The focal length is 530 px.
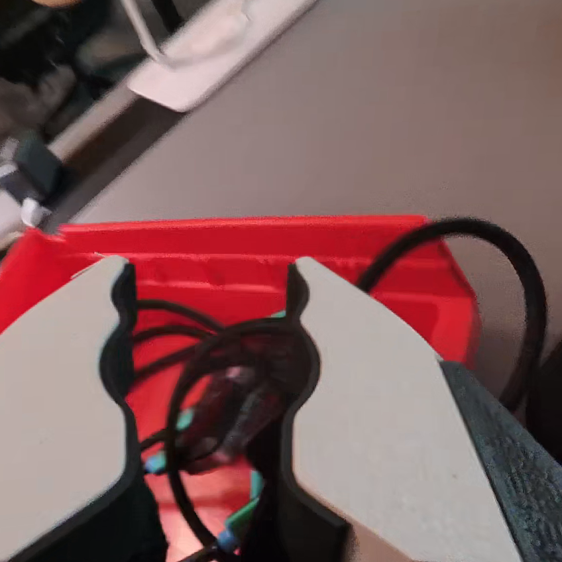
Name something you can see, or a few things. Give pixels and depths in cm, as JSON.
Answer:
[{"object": "dark switch", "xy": [231, 401], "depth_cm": 24.7}, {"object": "red bin", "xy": [386, 232], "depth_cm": 25.3}]

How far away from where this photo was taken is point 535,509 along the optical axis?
7.2 cm

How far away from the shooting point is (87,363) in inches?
3.45

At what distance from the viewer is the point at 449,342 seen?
0.259m

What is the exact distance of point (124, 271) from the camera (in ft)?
0.385

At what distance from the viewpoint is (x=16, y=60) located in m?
1.830

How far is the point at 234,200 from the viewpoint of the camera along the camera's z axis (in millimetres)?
471

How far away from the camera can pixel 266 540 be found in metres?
0.223

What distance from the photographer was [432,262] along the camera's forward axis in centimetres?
25.5
